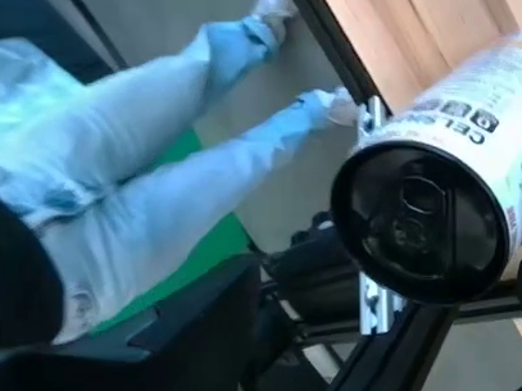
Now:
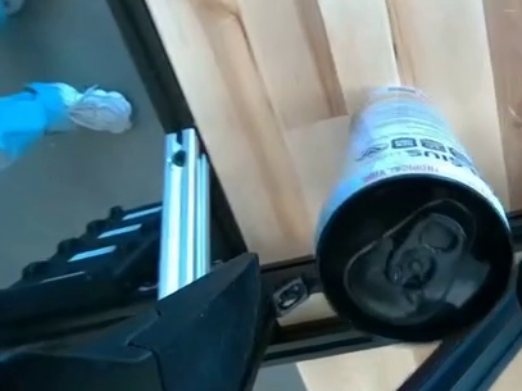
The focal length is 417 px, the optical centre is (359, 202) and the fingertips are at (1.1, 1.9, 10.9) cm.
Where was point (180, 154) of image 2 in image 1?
[369, 122]
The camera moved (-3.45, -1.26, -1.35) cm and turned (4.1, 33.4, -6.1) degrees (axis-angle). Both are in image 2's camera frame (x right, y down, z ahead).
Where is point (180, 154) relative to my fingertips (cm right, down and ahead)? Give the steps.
Same point in image 1: (369, 122)
Lens distortion: small
With the camera's turn undone = (369, 122) rotated by (-4.1, -33.4, 6.1) degrees = (109, 130)
Disparity in x = 109 - 180 = -71 px
Pixels from centre = 109 - 359 = -250 px
Depth = (focal length * move right - pixels from centre * move ahead) / disparity = (417 * (-3.45) - (-250) * (-1.35)) / (-71) = (-1438.65 - 337.5) / (-71) = -1776.15 / (-71) = 25.0 cm
Right of the camera = (x - centre x) * depth / focal length = (180 - 359) * 25.0 / 417 = -10.7 cm
Down from the camera = (y - centre y) * depth / focal length = (154 - 202) * 25.0 / 417 = -2.9 cm
Offset = (right, down, depth) - fingertips = (-10.7, -2.9, 25.0) - (1.1, 1.9, 10.9) = (-11.8, -4.8, 14.1) cm
Between the fingers? no
